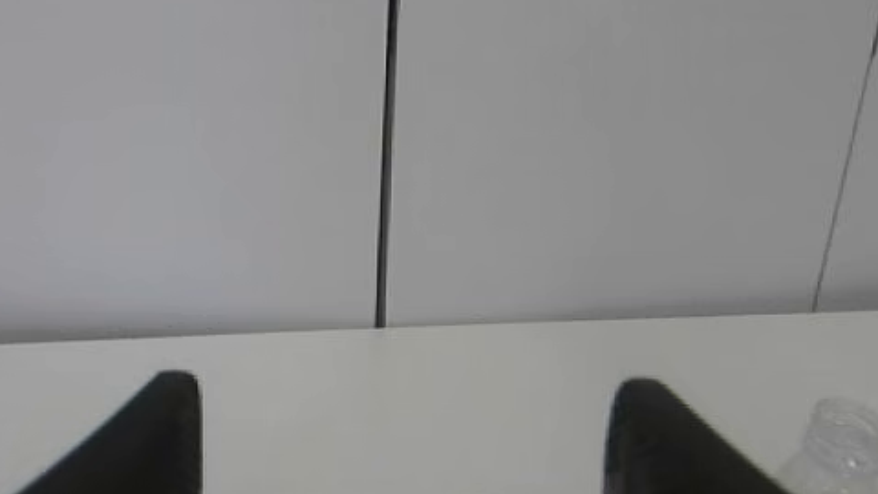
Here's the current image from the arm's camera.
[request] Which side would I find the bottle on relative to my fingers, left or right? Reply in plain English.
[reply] Looks like right.
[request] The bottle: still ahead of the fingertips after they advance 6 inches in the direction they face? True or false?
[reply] True.
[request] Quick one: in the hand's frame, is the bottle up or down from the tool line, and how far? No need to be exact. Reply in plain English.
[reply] Nudge it 7 inches down.
